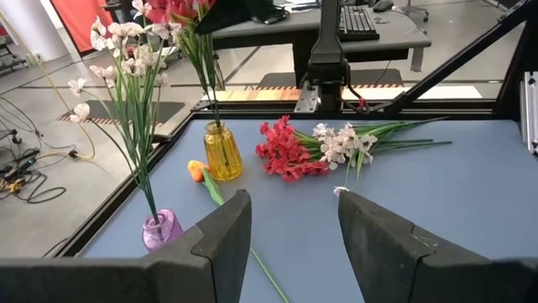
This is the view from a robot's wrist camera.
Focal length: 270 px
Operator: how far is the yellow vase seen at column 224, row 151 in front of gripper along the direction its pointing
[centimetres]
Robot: 37.3 centimetres.
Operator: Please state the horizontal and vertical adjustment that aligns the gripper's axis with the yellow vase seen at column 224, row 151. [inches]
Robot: Left by 3.9 inches and down by 4.4 inches.
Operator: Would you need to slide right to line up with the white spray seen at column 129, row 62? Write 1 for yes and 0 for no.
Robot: 0
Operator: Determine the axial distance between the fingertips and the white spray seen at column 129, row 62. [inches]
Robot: 10.3 inches.
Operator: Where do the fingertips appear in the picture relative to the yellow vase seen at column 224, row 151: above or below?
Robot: Below.
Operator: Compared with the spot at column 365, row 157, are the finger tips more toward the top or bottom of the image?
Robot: Bottom.
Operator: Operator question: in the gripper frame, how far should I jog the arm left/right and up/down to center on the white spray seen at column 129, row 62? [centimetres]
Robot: Left by 19.0 centimetres and up by 4.7 centimetres.
